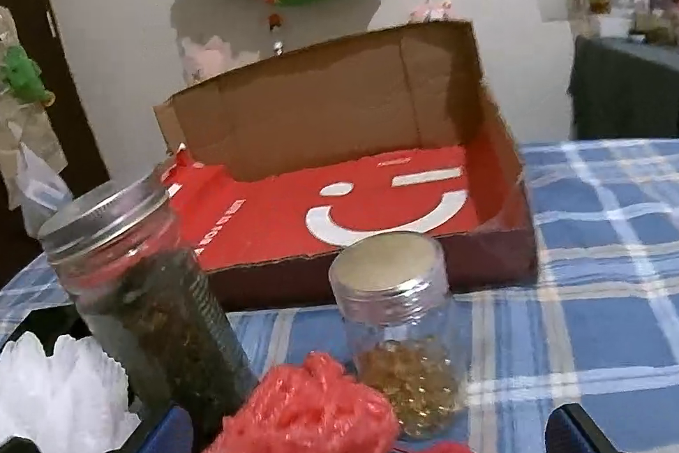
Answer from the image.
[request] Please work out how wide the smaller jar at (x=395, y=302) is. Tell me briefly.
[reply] Close to 3.9 centimeters.
